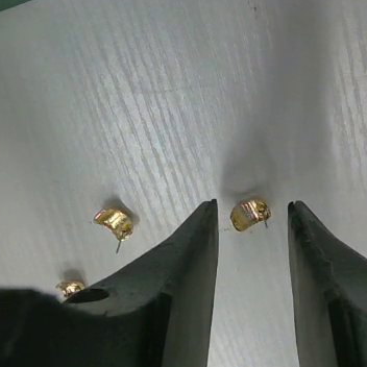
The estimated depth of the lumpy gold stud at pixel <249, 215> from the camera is 16.2 cm.
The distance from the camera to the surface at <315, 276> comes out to 8.4 cm.
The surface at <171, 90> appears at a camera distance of 15.1 cm.
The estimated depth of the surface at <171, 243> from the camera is 10.8 cm.
